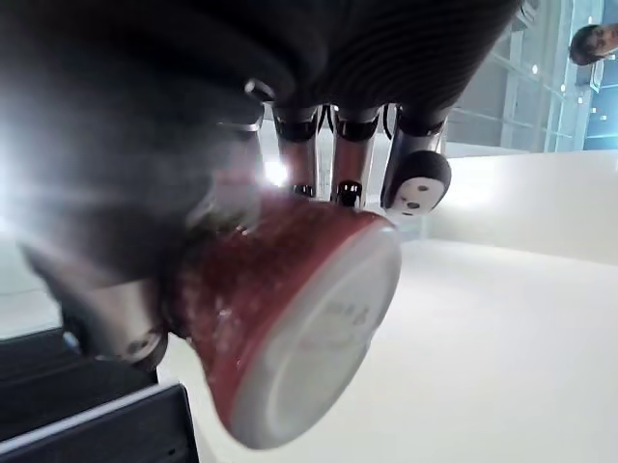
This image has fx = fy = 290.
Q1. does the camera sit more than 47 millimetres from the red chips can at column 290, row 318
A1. Yep

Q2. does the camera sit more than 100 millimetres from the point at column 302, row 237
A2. Nope

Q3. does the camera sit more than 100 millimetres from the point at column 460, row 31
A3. Nope

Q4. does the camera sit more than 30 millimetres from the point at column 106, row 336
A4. Yep

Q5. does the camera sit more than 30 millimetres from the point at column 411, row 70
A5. Yep

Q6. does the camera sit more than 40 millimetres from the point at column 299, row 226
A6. Yep

